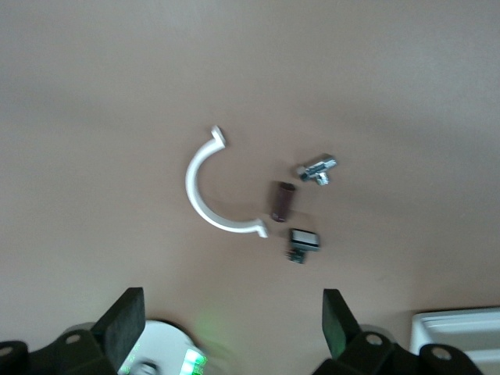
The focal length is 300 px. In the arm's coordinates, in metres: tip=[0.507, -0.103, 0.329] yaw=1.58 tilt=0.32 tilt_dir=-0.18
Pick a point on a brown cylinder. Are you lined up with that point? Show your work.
Brown cylinder: at (287, 189)
Going straight down, the gripper lands at: (258, 146)
Offset right in the picture ≈ 0.044 m
Offset up in the picture ≈ -0.065 m
Picture right, in the arm's axes = (cos(yaw), sin(yaw)) = (cos(1.58), sin(1.58)) = (-0.009, 1.000)
Picture up, in the arm's axes = (-sin(yaw), cos(yaw)) = (-1.000, -0.009)
Move = offset right * picture right + offset up * picture up = 0.044 * (-0.009, 1.000) + (-0.065) * (-1.000, -0.009) = (0.065, 0.045) m
Target = tip + move = (0.507, -0.103) + (0.065, 0.045) = (0.572, -0.058) m
Distance to move = sqrt(0.065^2 + 0.045^2) = 0.079 m
Lined up (within 0.02 m)? 0.079 >= 0.02, so no
